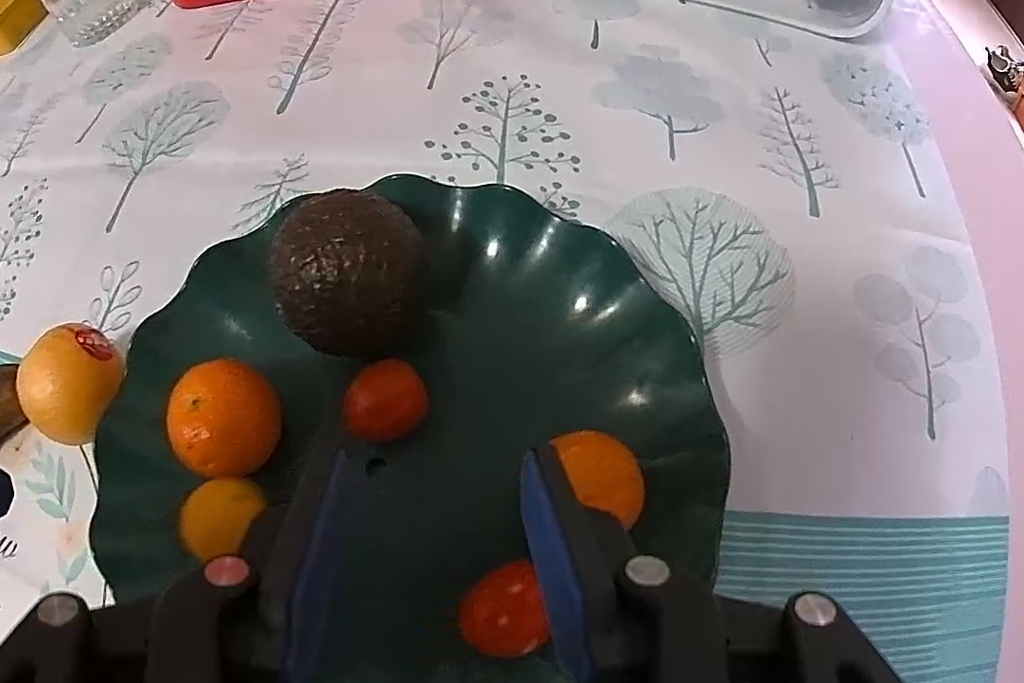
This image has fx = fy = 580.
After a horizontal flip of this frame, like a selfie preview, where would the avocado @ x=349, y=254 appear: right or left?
right
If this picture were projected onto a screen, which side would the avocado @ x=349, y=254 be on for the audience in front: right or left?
left
